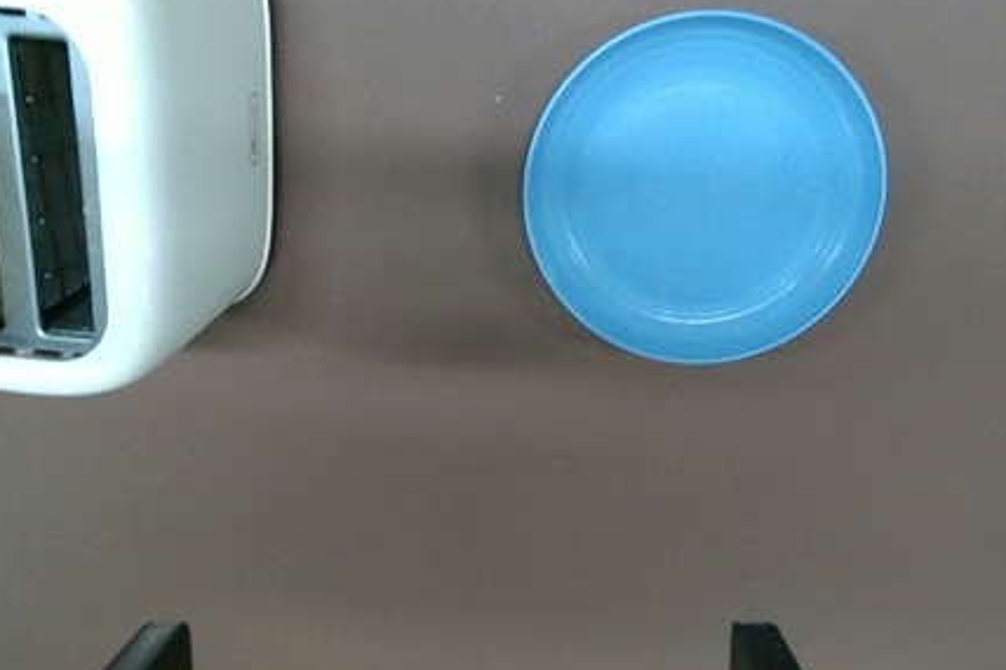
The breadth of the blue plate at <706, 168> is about 19.7 cm.
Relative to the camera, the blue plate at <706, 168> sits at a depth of 51.6 cm.
